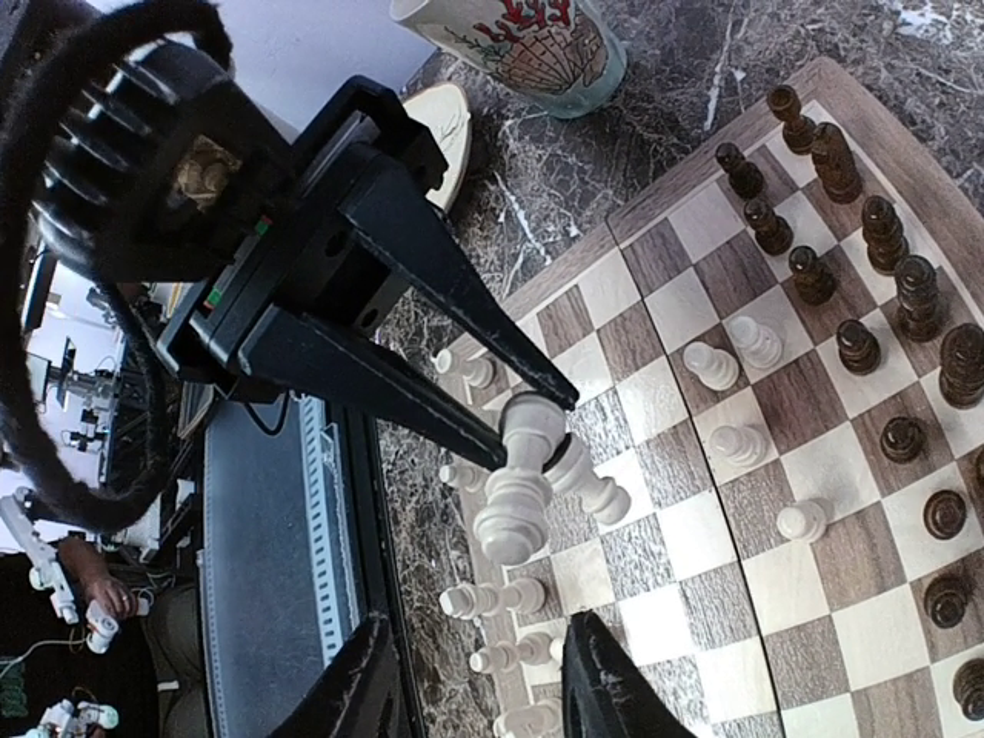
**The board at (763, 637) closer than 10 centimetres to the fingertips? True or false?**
false

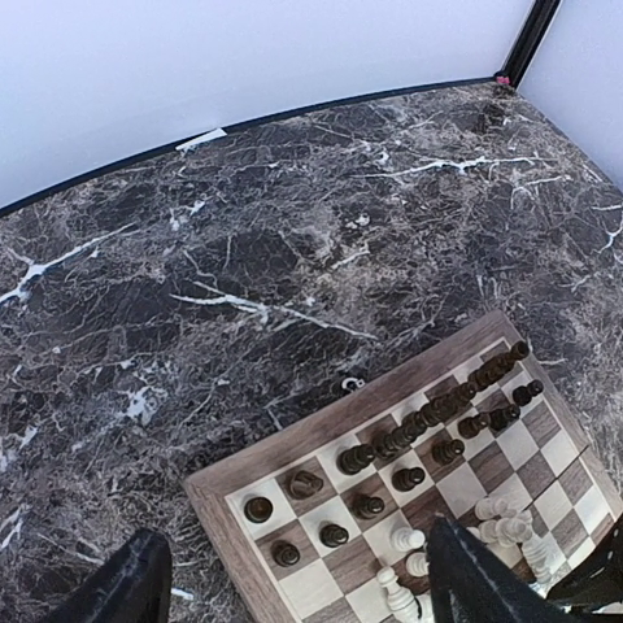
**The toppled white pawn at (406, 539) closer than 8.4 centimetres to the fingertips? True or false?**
false

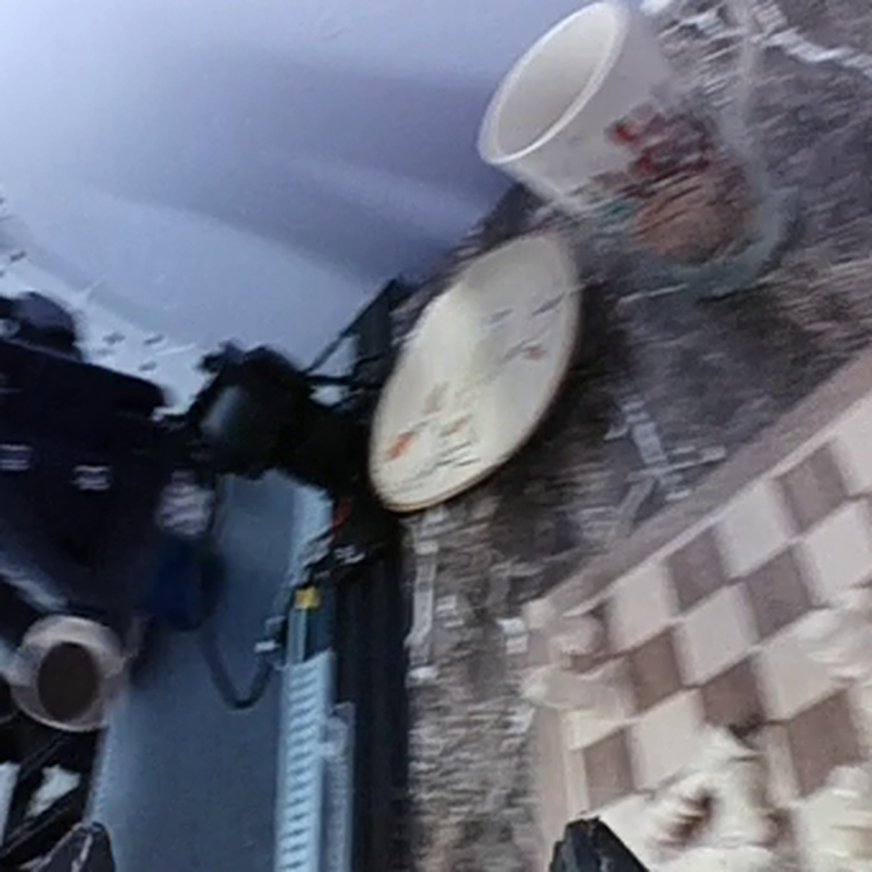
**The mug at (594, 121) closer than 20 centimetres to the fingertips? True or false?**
false

